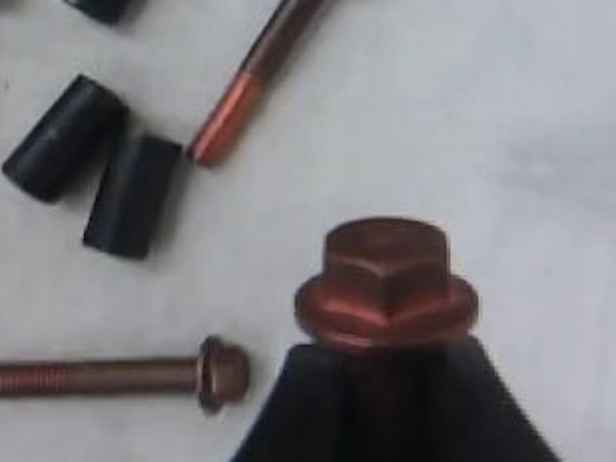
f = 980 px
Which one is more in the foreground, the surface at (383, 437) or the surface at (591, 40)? the surface at (383, 437)
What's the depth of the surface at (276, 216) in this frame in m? approximately 0.256 m
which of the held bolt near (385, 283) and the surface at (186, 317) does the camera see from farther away the surface at (186, 317)
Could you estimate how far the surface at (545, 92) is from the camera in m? approximately 0.244 m
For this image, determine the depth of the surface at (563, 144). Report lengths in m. approximately 0.244 m
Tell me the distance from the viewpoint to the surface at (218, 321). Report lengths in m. approximately 0.260 m
